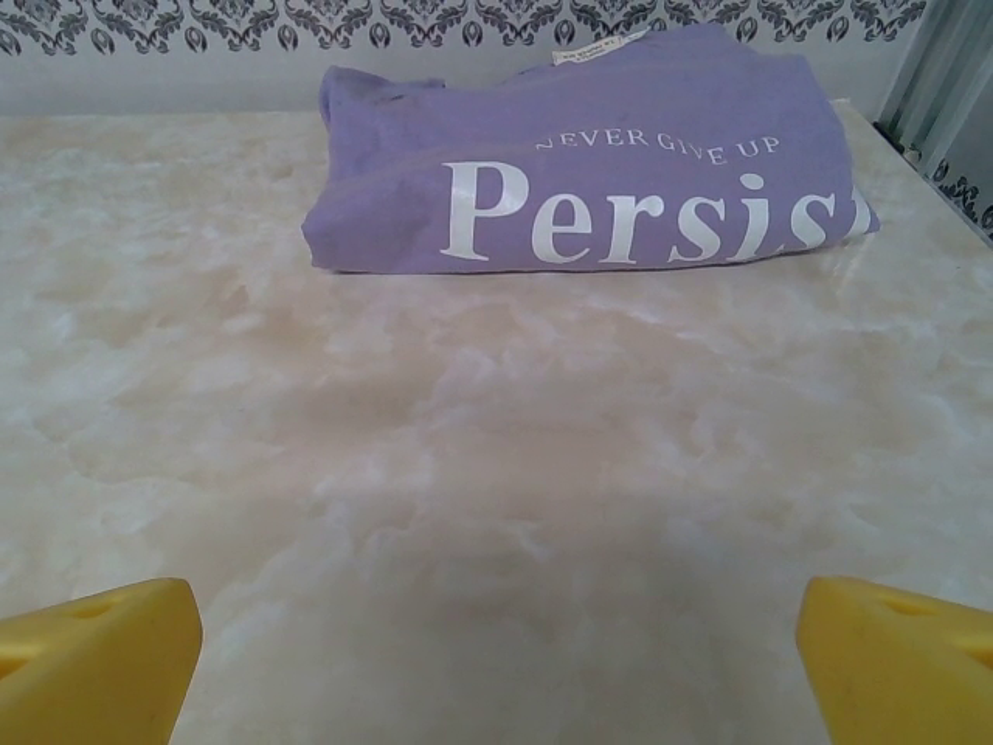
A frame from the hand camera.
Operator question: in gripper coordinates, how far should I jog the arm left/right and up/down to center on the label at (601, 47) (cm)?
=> right by 5.9, up by 9.2
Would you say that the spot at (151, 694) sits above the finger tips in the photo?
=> no
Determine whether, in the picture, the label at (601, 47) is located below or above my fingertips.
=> above
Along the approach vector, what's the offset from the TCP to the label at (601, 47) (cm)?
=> 31.5
